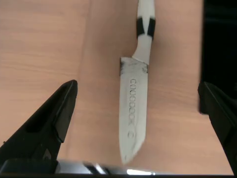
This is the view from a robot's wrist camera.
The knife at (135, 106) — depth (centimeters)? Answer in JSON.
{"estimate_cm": 24.6}
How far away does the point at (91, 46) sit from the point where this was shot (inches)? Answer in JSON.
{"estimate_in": 11.2}
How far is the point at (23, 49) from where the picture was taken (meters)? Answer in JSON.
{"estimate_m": 0.295}
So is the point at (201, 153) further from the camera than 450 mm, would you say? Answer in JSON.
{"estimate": false}
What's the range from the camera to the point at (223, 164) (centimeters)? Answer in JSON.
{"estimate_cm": 23.5}
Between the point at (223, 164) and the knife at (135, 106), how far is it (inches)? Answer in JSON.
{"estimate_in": 6.3}
